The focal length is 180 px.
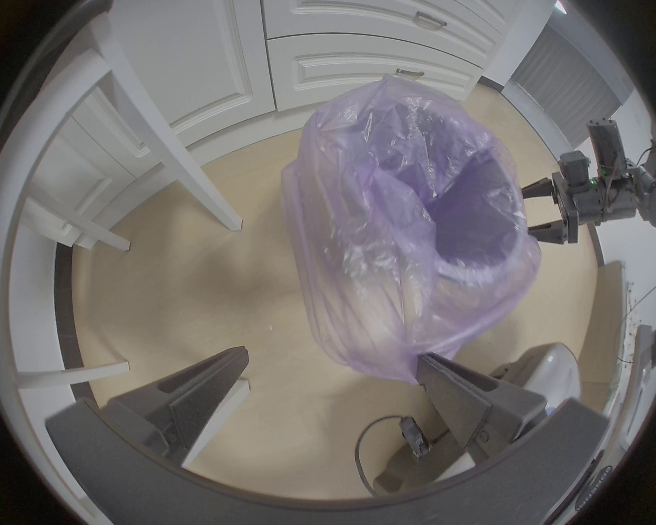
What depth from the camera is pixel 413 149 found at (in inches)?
6.96

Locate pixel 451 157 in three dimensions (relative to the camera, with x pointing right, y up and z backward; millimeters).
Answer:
(159, 135, -177)

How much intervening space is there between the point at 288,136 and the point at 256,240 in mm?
321

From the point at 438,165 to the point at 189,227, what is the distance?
50.5 centimetres

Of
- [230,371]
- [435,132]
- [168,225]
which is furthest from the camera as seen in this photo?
[168,225]

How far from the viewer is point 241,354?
8.5 cm

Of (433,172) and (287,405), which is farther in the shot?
(287,405)

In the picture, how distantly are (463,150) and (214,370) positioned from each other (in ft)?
1.023

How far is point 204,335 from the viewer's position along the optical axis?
1.007 feet

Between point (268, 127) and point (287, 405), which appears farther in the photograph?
point (268, 127)

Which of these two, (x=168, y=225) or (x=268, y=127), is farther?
(x=268, y=127)

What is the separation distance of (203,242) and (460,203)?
48.3cm

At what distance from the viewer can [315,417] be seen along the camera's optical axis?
28.5 centimetres

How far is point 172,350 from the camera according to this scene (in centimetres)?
29.1

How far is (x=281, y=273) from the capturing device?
0.347m

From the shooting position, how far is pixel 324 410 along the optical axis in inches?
11.42

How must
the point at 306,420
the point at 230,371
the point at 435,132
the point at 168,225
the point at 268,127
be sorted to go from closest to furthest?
1. the point at 230,371
2. the point at 435,132
3. the point at 306,420
4. the point at 168,225
5. the point at 268,127

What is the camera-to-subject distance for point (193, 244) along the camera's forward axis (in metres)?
0.348

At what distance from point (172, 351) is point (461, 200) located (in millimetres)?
601

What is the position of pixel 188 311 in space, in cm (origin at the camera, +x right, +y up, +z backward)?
(-30.0, -10.3, -31.5)

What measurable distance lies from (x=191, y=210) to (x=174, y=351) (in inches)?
13.30

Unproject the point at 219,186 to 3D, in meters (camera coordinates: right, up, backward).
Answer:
(-0.271, 0.195, -0.385)

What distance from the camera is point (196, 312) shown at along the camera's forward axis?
316 mm
